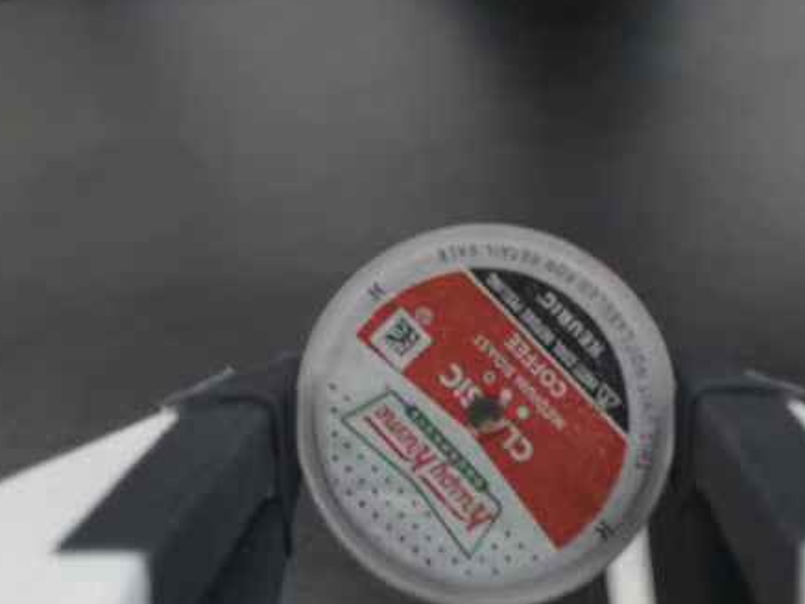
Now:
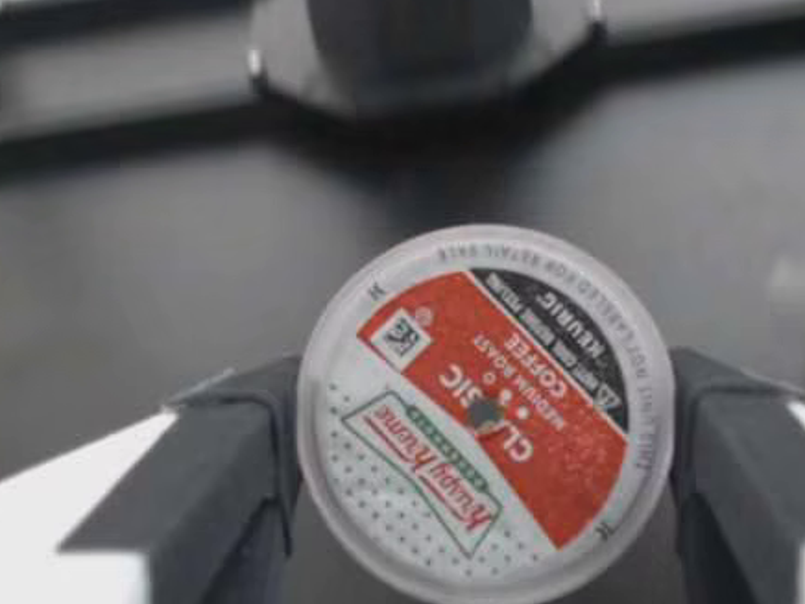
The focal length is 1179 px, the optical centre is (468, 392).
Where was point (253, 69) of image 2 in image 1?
out of view
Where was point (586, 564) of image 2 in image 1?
moved
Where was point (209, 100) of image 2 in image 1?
out of view
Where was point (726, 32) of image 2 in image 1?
out of view
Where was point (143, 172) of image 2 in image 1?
out of view
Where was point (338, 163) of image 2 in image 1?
out of view
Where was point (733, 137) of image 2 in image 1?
out of view
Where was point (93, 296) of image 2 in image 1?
[162, 106]
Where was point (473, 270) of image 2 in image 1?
moved
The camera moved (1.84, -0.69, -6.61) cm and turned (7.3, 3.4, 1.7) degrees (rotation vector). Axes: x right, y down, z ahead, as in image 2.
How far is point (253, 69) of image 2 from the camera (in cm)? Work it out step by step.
In image 1: out of view, so can't triangulate
Depth ≈ 65.7 cm
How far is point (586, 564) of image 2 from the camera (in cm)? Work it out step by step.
In image 1: it moved, so can't triangulate
Depth ≈ 11.7 cm
